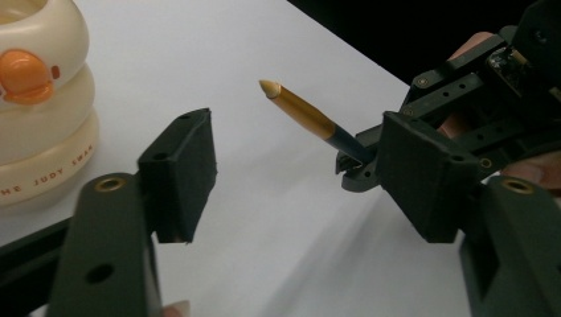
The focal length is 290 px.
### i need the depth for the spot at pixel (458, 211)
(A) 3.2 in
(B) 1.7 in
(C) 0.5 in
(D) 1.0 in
(A) 3.2 in

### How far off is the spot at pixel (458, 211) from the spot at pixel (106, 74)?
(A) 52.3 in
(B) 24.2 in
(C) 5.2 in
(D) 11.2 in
(D) 11.2 in

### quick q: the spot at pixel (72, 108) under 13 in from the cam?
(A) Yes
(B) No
(A) Yes

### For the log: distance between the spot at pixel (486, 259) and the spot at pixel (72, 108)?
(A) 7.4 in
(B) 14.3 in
(A) 7.4 in

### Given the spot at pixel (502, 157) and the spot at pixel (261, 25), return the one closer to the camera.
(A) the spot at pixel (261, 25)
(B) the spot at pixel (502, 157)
(B) the spot at pixel (502, 157)

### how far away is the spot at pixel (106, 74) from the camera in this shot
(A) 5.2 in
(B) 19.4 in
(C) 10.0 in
(C) 10.0 in

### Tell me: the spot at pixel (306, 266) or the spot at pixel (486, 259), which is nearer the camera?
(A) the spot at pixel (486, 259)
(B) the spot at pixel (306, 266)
(A) the spot at pixel (486, 259)

